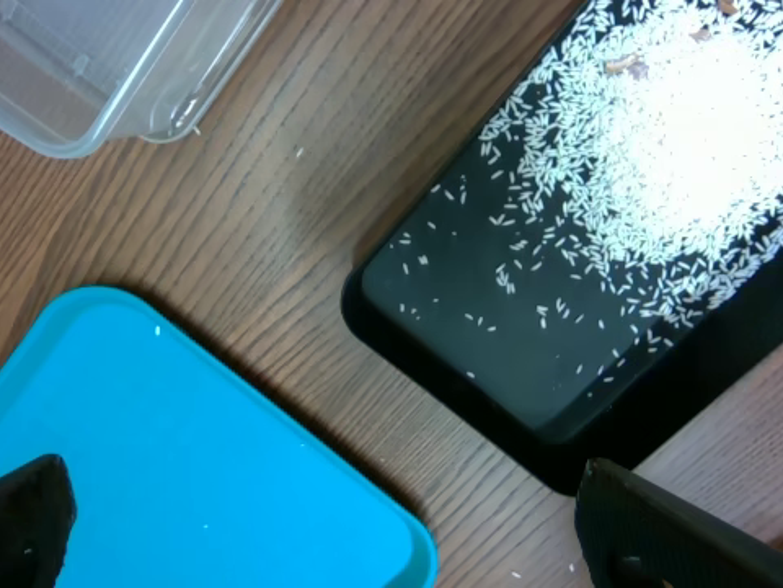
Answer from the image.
The fingertips would draw even with the black tray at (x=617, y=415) after a forward move of 18 centimetres.
The black tray is positioned to the gripper's right.
